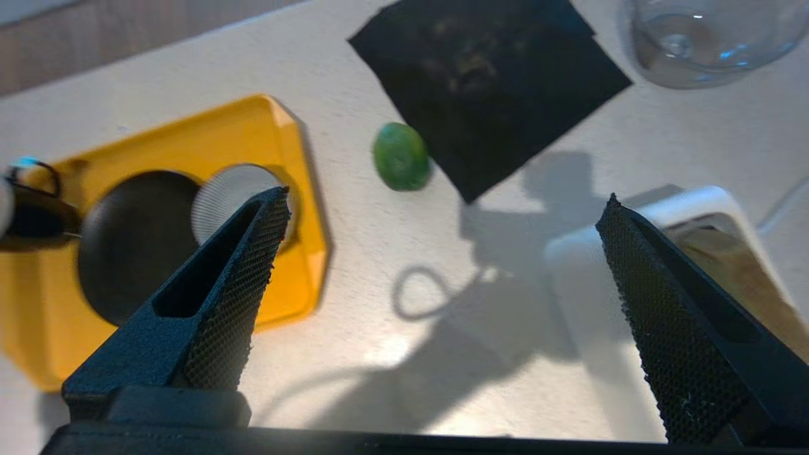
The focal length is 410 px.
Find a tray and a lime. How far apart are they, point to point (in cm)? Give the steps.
Tray: pixel (37, 341), depth ≈ 51.4 cm
Lime: pixel (401, 157), depth ≈ 44.0 cm
Offset across the image ≈ 50.8 cm
Depth offset = 51.4 - 44.0 = 7.4 cm
Distance = √(offset across the image² + depth offset²) = √(50.8² + 7.4²) = 51.3 cm
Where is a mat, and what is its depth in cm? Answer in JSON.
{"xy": [486, 76], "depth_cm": 48.8}
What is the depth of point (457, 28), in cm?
49.6
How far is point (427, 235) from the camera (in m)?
0.466
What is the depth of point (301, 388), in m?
0.462
